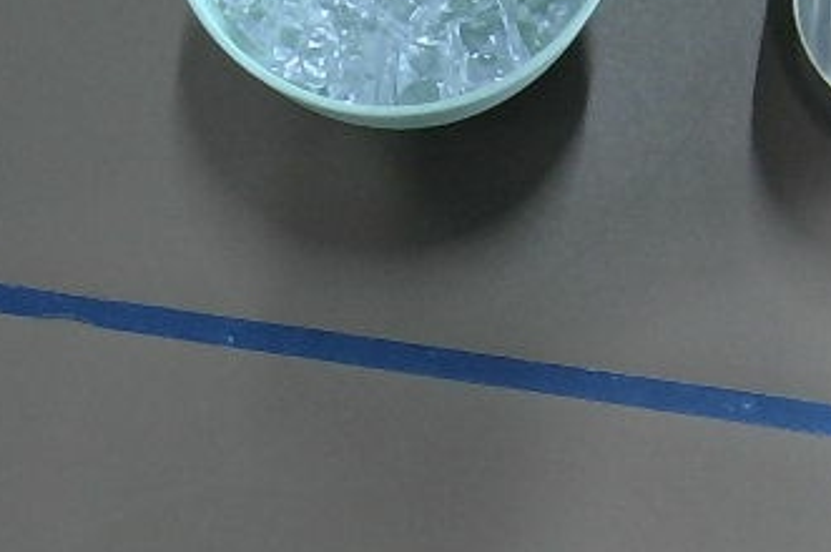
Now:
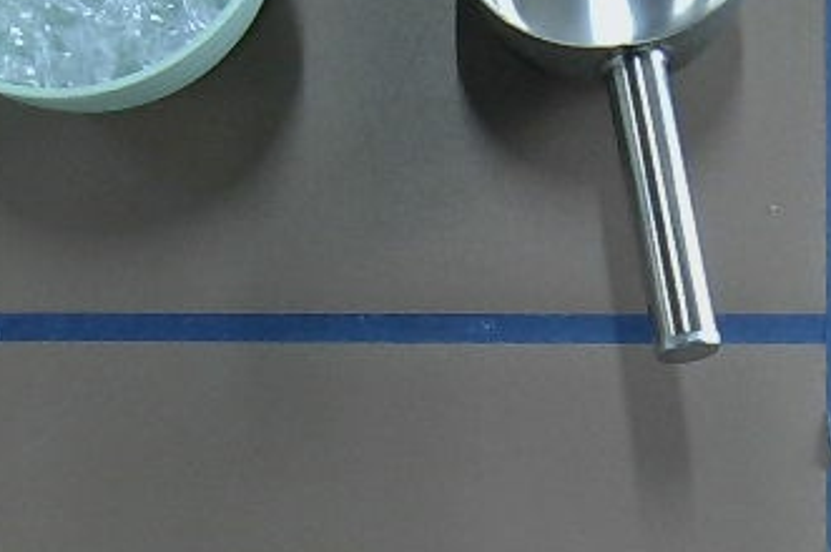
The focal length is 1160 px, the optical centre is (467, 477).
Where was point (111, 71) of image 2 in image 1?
[405, 90]
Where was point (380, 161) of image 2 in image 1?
[656, 215]
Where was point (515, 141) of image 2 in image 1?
[802, 211]
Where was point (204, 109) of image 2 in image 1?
[477, 133]
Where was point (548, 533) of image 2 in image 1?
out of view
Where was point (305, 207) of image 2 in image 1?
[570, 251]
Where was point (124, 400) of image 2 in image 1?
[354, 428]
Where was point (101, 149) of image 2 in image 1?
[363, 160]
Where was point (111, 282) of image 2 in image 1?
[357, 302]
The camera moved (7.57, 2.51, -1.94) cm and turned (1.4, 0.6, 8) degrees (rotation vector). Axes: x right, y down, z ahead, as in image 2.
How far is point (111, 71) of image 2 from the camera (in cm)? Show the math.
In image 1: (405, 90)
Lens distortion: small
With the camera's turn undone = (405, 90) rotated by (-1.4, -0.6, -8) degrees = (342, 134)
Shift in x = 342 - 111 = 231 px
Pixels from centre = 342 - 467 = -125 px
Depth = (focal length · move right - pixels from centre · move ahead) / shift = (1160 · 7.57 - (-125) · (-1.94)) / 231 = (8781.2 - 242.5) / 231 = 8538.7 / 231 = 37.0 cm
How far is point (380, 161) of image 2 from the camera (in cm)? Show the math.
In image 1: (656, 215)
Lens distortion: small
With the camera's turn undone = (656, 215) rotated by (-1.4, -0.6, -8) degrees = (607, 222)
Shift in x = 607 - 380 = 227 px
Pixels from centre = 607 - 467 = 140 px
Depth = (focal length · move right - pixels from centre · move ahead) / shift = (1160 · 7.57 - 140 · (-1.94)) / 227 = (8781.2 - (-271.6)) / 227 = 9052.8 / 227 = 39.9 cm
